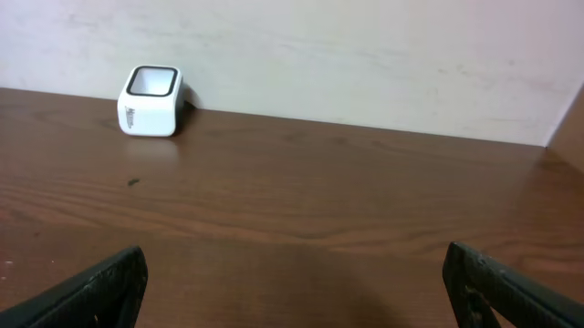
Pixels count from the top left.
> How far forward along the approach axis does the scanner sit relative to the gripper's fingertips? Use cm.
The scanner is 38.6 cm ahead.
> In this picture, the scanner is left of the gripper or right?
left
